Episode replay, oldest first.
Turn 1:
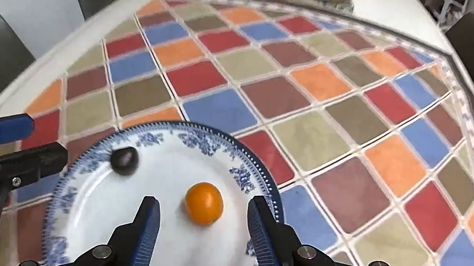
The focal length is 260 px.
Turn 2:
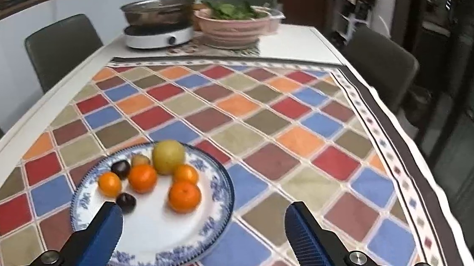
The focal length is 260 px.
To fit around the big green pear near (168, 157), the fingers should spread 4.6 cm.
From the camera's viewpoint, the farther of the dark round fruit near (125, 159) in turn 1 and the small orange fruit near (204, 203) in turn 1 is the dark round fruit.
